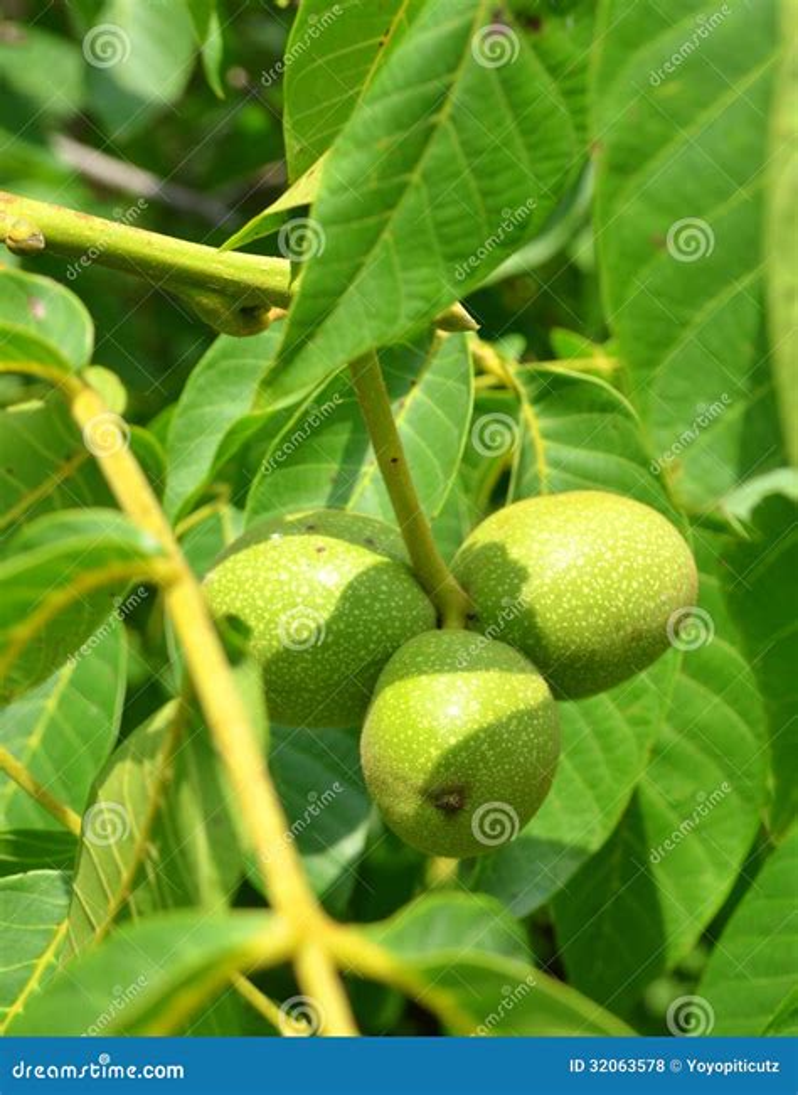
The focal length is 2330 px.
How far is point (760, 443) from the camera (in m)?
0.348
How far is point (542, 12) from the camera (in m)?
0.386
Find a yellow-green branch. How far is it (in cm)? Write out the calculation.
Pixel: (404, 492)
Opposite edges: (357, 361), (452, 624)
Apparent span = sqrt((452 - 357)^2 + (624 - 361)^2) = 280 px
Real span ≈ 5.4 cm
Depth = focal length * real span / apparent span = 2330 * 5.4 / 280 = 44.9 cm
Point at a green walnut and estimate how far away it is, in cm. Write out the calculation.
Pixel: (579, 585)
Opposite edges: (455, 561), (694, 603)
Apparent span = sqrt((694 - 455)^2 + (603 - 561)^2) = 243 px
Real span ≈ 4.9 cm
Depth = focal length * real span / apparent span = 2330 * 4.9 / 243 = 47.0 cm
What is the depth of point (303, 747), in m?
0.550
